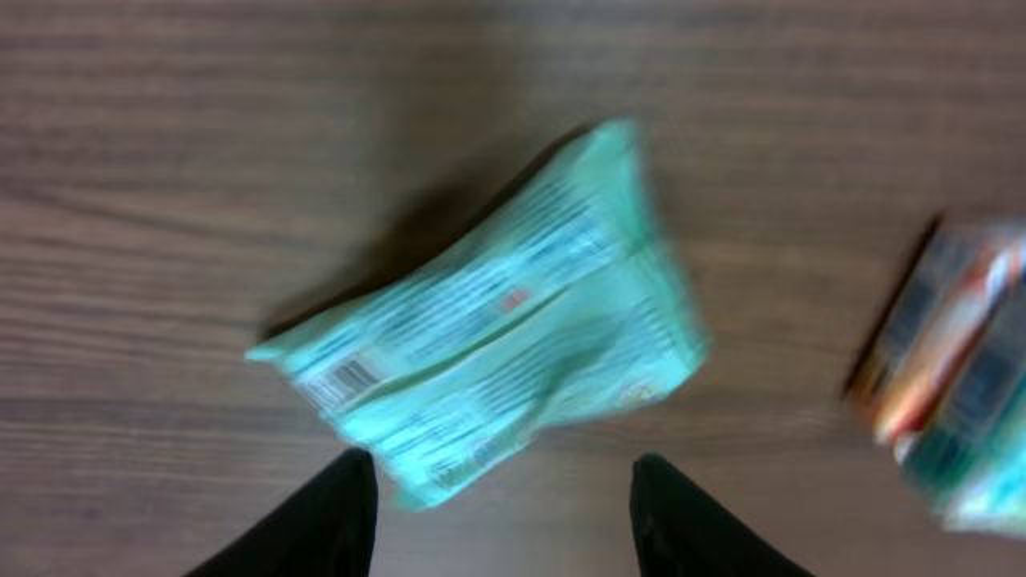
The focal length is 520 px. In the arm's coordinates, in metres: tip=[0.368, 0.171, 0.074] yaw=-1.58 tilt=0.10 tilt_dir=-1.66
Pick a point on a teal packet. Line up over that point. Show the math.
Teal packet: at (536, 335)
Where the gripper would land: (487, 314)
Gap right in the picture ~ 0.014 m
Gap up in the picture ~ -0.008 m
Picture right, in the arm's axes = (cos(yaw), sin(yaw)) = (cos(-1.58), sin(-1.58)) = (-0.009, -1.000)
Picture up, in the arm's axes = (-sin(yaw), cos(yaw)) = (1.000, -0.009)
Move = gap right * picture right + gap up * picture up = 0.014 * (-0.009, -1.000) + (-0.008) * (1.000, -0.009) = (-0.008, -0.014) m
Target = tip + move = (0.368, 0.171) + (-0.008, -0.014) = (0.360, 0.157) m
Distance to move = sqrt((-0.008)**2 + (-0.014)**2) = 0.016 m
Lined up to begin with (within 0.02 m)? 0.016 < 0.02, so yes
